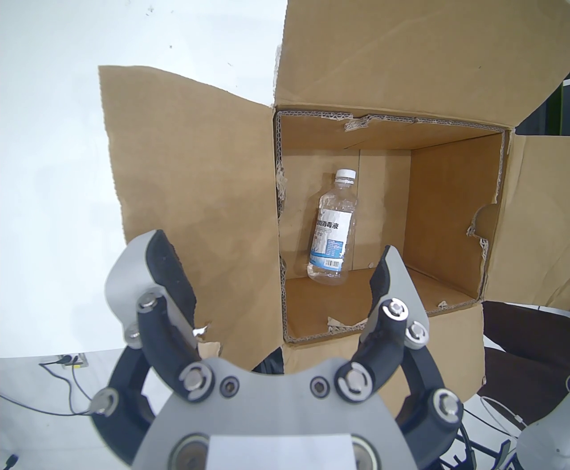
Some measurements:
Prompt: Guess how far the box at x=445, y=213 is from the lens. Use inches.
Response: 13.0 in

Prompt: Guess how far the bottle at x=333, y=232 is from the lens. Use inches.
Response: 12.5 in

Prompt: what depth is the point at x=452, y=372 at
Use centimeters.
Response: 26.3 cm

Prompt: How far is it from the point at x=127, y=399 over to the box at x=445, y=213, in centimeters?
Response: 42.6 cm

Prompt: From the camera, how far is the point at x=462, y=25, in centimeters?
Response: 13.3 cm

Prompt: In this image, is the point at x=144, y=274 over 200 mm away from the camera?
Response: nope

